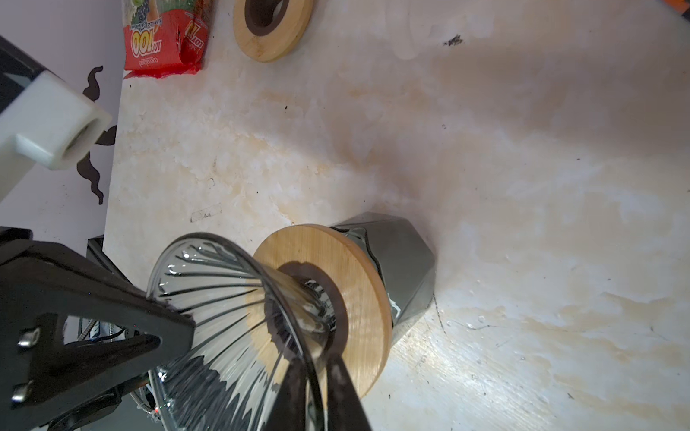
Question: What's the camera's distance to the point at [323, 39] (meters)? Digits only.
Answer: 0.277

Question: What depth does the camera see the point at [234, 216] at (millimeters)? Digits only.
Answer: 348

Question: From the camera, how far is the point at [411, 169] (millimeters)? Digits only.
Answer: 246

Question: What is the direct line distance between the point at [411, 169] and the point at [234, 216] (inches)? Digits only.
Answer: 8.7

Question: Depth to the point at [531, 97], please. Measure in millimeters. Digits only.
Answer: 206

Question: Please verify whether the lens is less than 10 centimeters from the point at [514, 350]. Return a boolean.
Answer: False

